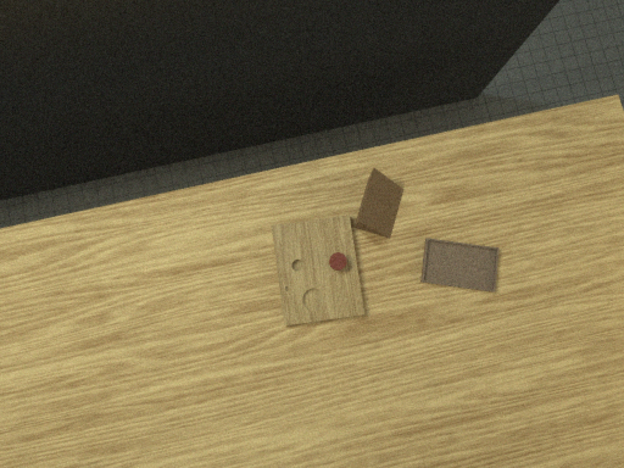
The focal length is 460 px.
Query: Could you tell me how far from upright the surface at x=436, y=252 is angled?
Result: Approx. 90 degrees
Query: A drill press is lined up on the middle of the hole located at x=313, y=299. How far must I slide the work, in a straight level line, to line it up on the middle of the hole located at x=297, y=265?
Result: Approx. 7.4 cm
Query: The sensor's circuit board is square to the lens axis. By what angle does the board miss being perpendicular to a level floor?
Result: Approx. 83 degrees
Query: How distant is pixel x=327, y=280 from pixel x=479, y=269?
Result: Approx. 30.8 cm
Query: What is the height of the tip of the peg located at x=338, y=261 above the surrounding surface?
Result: Approx. 2.0 cm
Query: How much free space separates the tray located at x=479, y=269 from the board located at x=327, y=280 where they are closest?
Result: Approx. 12.3 cm
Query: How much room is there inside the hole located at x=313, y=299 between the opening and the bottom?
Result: Approx. 0.7 cm
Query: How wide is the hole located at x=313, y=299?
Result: Approx. 4.4 cm
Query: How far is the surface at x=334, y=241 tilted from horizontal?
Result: Approx. 0 degrees
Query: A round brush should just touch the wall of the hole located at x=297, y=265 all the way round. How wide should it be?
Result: Approx. 2.4 cm
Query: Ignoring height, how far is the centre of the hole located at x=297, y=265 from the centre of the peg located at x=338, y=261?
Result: Approx. 7.9 cm
